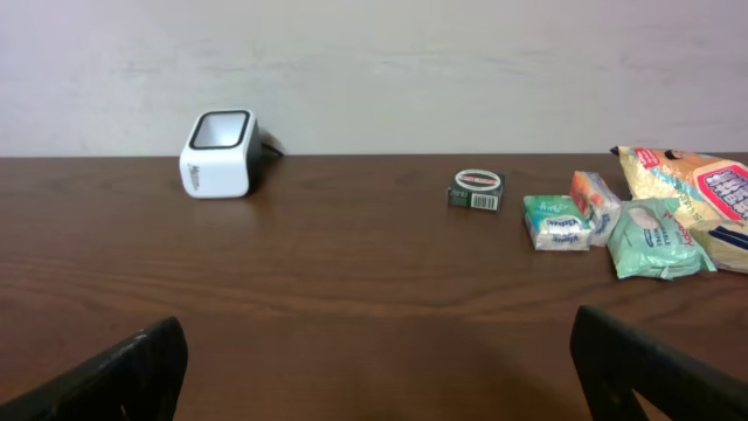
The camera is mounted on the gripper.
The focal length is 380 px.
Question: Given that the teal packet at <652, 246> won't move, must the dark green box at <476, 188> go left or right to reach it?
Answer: right

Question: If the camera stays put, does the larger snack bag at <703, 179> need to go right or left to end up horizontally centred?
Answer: left

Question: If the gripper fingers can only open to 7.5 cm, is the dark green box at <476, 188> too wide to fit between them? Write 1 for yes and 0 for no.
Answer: 0

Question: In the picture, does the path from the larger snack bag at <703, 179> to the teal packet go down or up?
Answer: down

